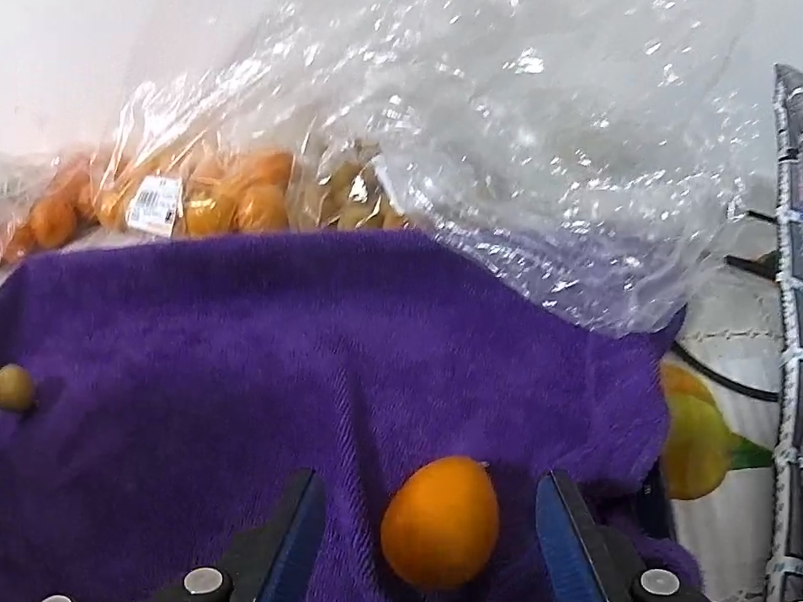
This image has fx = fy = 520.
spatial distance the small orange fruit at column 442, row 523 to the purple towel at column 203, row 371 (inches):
5
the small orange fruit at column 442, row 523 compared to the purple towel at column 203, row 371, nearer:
small orange fruit
